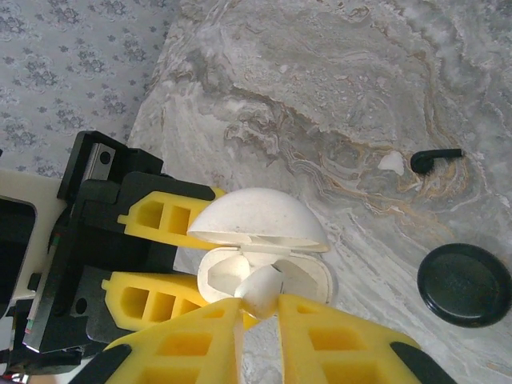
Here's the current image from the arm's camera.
From the camera's view, does putting your hand on the left side of the lid near (266, 218) and pushing move the lid near (266, 218) toward the black round disc near (465, 284)?
yes
If I nudge the lid near (266, 218) away from the black round disc near (465, 284), which way does it travel in the photo, right or left?
left
